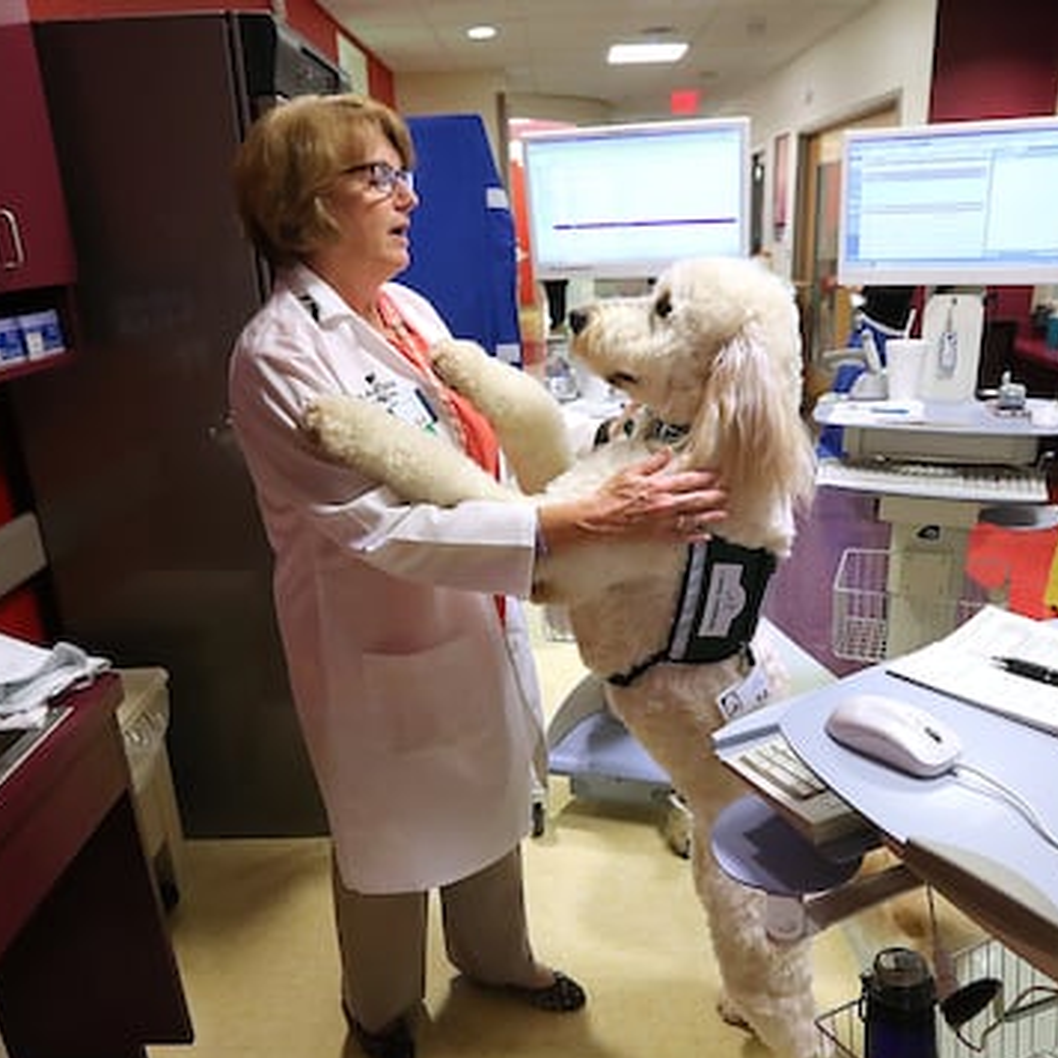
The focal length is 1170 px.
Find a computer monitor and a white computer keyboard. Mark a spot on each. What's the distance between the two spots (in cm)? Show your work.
Computer monitor: at (967, 203), depth ≈ 248.8 cm
White computer keyboard: at (940, 479), depth ≈ 232.4 cm
Difference in the image plane ≈ 61.6 cm
Depth difference = 248.8 - 232.4 = 16.4 cm
Total distance = √(difference in the image plane² + depth difference²) = √(61.6² + 16.4²) = 63.7 cm
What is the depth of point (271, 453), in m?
1.365
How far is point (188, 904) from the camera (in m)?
2.214
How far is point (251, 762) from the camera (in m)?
2.343
